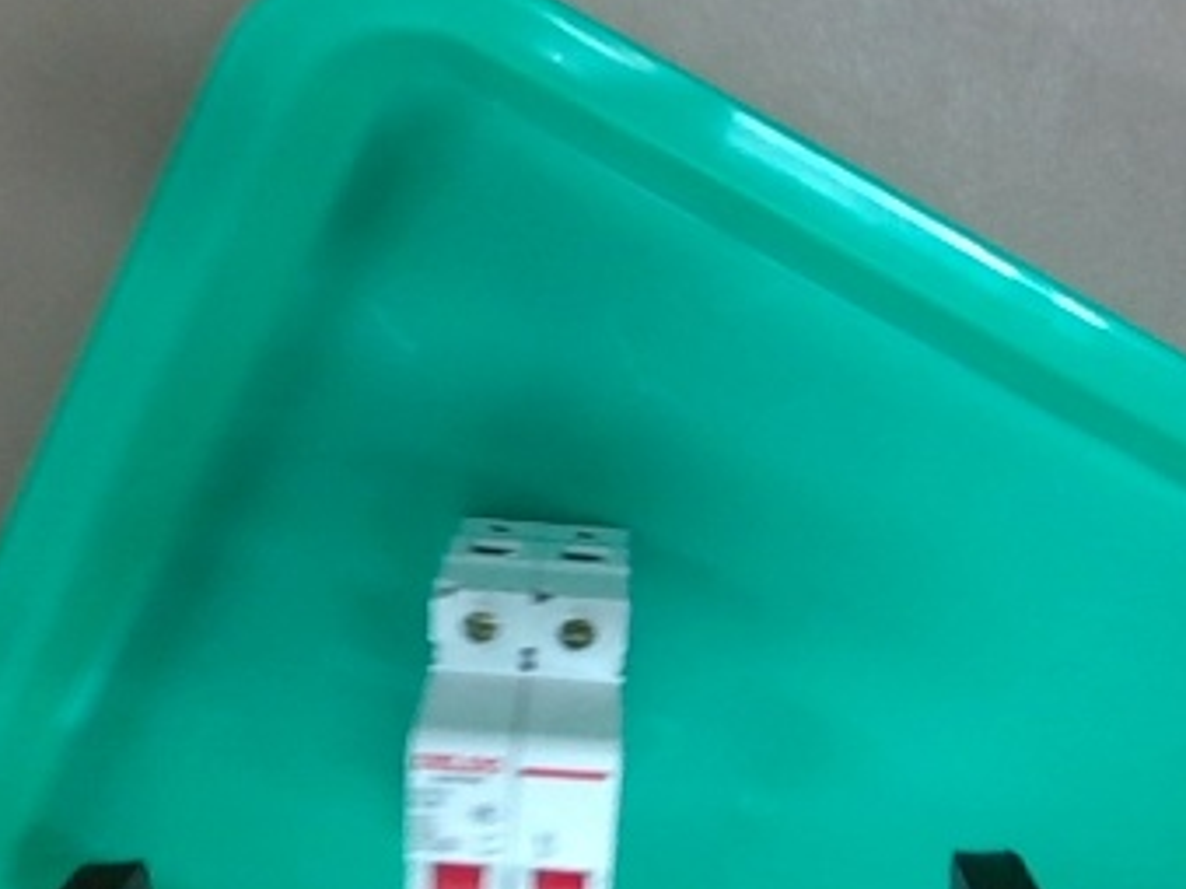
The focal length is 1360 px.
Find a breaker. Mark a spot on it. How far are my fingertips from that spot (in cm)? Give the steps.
Where the fingertips would meet: pixel (552, 880), depth ≈ 16.4 cm
Breaker: pixel (519, 750), depth ≈ 23.2 cm
Ahead = object depth − fingertip depth = 23.2 − 16.4 = 6.8 cm
Right of the fingertips ≈ -1.0 cm
Down from the fingertips ≈ 0.3 cm
Total distance = √(ahead² + right² + down²) = √(6.8² + (-1.0)² + 0.3²) = 6.9 cm
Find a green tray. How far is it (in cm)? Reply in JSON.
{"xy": [1089, 596], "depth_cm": 29.0}
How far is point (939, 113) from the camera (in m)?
0.265
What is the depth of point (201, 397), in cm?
27.0
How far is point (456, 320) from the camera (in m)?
0.275
